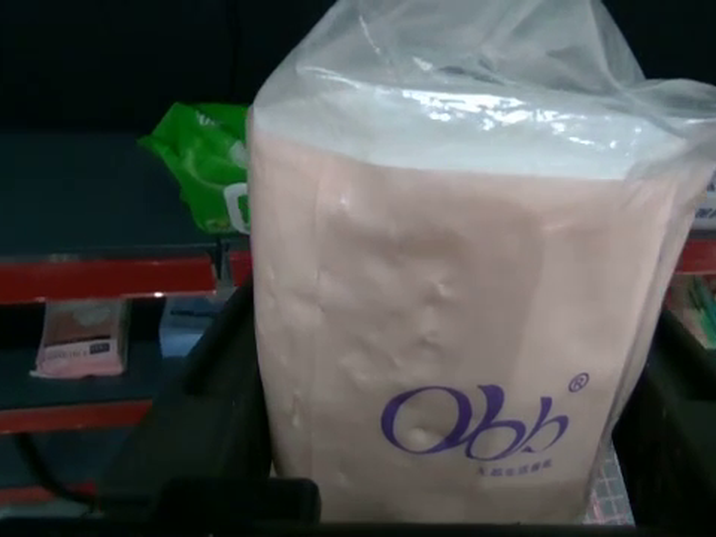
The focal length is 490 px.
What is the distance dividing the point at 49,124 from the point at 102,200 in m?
0.119

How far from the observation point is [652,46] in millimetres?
642

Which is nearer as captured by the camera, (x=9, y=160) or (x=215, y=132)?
(x=215, y=132)

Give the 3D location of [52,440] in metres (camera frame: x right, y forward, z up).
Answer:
(-0.634, 1.073, -0.360)

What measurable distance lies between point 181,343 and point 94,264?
37.8cm

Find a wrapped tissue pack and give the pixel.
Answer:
(457, 299)

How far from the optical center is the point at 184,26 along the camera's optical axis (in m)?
0.570

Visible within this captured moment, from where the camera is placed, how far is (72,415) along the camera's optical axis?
0.771 m

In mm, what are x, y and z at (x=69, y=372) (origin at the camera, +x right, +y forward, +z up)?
(-428, 763, -154)

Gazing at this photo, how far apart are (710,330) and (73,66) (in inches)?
40.58

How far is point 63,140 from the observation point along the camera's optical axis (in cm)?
49.3

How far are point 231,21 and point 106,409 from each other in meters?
0.580

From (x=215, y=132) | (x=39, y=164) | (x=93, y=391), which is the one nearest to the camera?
(x=215, y=132)

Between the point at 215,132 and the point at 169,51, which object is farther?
the point at 169,51

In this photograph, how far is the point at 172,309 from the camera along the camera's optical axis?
2.600 feet

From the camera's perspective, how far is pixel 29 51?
0.554m

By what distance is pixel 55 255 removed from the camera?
0.424 metres

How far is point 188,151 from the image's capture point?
35.4cm
